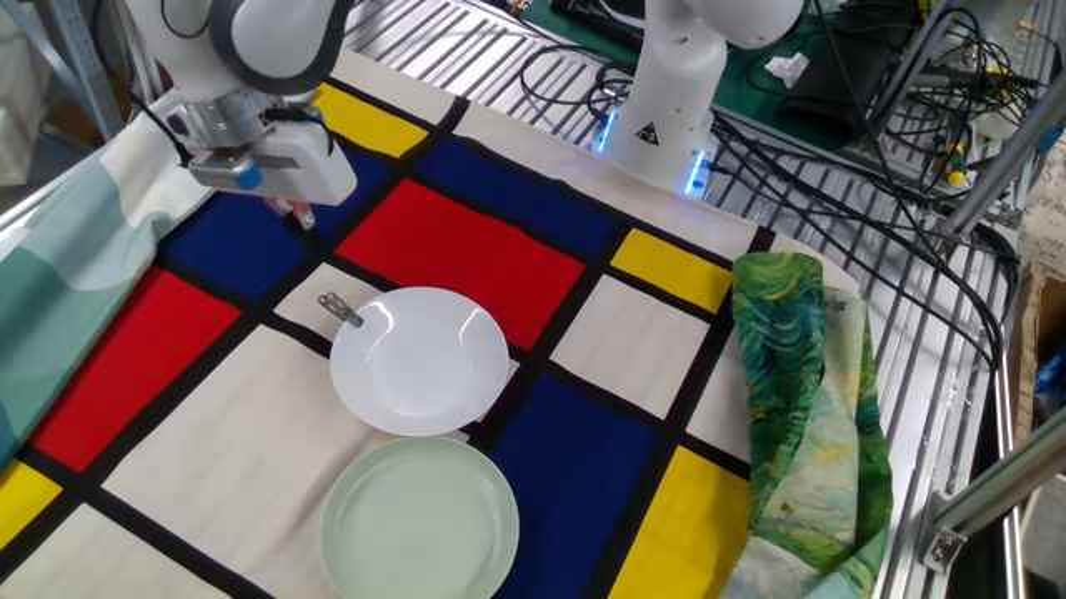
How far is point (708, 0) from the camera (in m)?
0.840
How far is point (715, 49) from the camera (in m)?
0.964
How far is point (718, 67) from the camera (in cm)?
97.1
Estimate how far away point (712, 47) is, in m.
0.962
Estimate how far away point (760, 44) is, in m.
0.858
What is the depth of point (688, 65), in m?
0.954
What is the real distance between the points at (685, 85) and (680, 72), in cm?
2.1
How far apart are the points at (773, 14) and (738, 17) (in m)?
0.037
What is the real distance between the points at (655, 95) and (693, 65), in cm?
6.5
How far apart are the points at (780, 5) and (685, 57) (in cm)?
15.6
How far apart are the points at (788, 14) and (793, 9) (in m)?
0.008
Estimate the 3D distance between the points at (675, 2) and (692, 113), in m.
0.148
